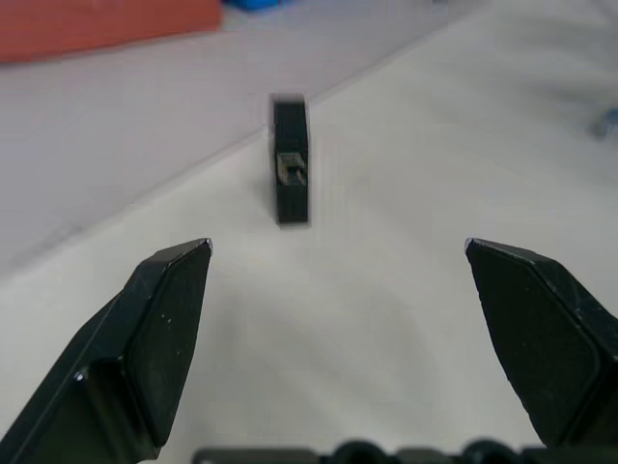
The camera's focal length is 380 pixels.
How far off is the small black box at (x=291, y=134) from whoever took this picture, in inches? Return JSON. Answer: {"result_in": 7.1}
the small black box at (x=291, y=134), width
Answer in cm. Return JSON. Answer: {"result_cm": 1.7}
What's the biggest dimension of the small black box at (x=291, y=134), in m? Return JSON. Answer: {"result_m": 0.067}
